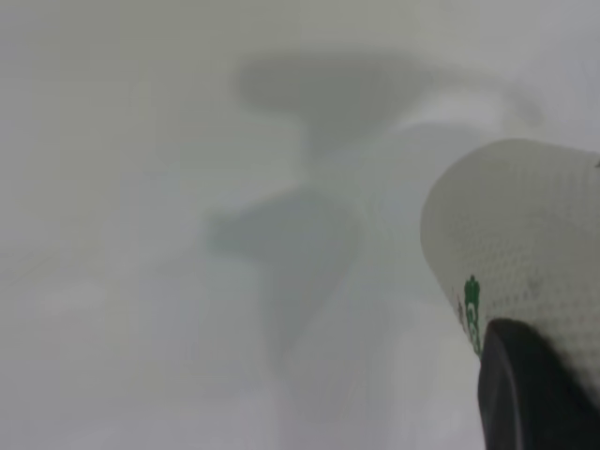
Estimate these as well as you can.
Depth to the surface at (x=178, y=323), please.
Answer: 34.3 cm
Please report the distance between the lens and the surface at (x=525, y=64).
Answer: 30.9 cm
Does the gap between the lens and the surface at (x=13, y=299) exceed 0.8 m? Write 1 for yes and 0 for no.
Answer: 0
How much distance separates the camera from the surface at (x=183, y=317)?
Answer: 34.2 cm
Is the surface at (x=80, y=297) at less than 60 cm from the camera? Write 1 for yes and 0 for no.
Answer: 1
